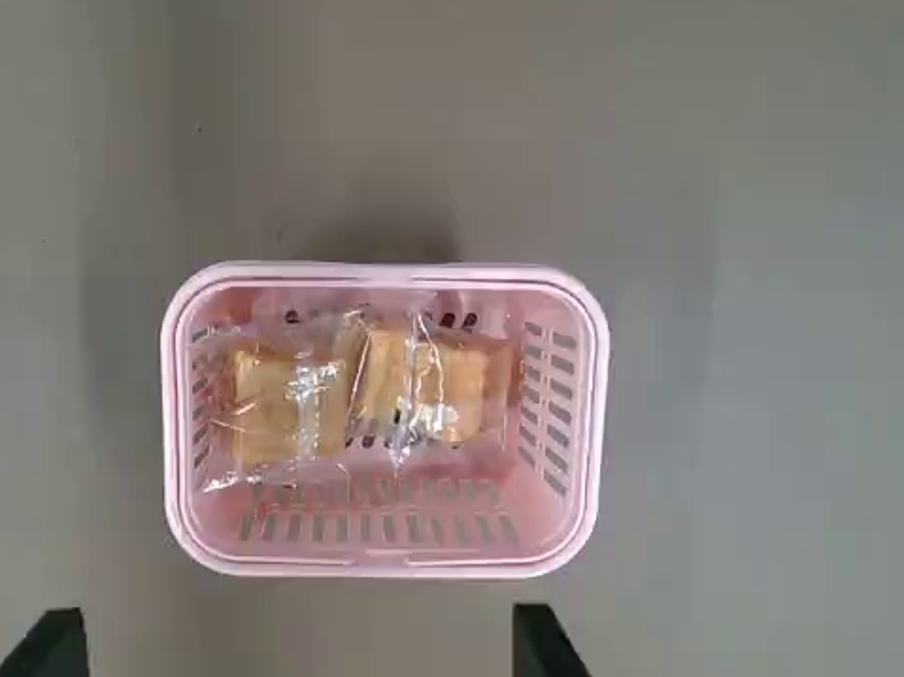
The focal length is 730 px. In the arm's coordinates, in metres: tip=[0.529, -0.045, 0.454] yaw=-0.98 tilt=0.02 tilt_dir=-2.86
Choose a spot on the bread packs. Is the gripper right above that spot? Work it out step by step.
Bread packs: at (344, 396)
Going straight down, the gripper lands at: (338, 366)
Gap right in the picture ≈ 0.005 m
Gap up in the picture ≈ -0.020 m
Picture right, in the arm's axes = (cos(yaw), sin(yaw)) = (cos(-0.98), sin(-0.98)) = (0.557, -0.830)
Picture up, in the arm's axes = (-sin(yaw), cos(yaw)) = (0.830, 0.557)
Move = gap right × picture right + gap up × picture up = 0.005 × (0.557, -0.830) + (-0.020) × (0.830, 0.557) = (-0.014, -0.015) m
Target = tip + move = (0.529, -0.045) + (-0.014, -0.015) = (0.515, -0.060) m
Length of the move = √((-0.014)² + (-0.015)²) = 0.021 m
Lined up (within 0.02 m)? 0.021 ≥ 0.02, so no
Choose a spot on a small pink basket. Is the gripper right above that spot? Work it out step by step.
Small pink basket: at (391, 530)
Going straight down, the gripper lands at: (338, 366)
Gap right in the picture ≈ 0.037 m
Gap up in the picture ≈ -0.120 m
Picture right, in the arm's axes = (cos(yaw), sin(yaw)) = (cos(-0.98), sin(-0.98)) = (0.557, -0.830)
Picture up, in the arm's axes = (-sin(yaw), cos(yaw)) = (0.830, 0.557)
Move = gap right × picture right + gap up × picture up = 0.037 × (0.557, -0.830) + (-0.120) × (0.830, 0.557) = (-0.079, -0.098) m
Target = tip + move = (0.529, -0.045) + (-0.079, -0.098) = (0.450, -0.143) m
Length of the move = √((-0.079)² + (-0.098)²) = 0.126 m
Lined up (within 0.02 m)? 0.126 ≥ 0.02, so no
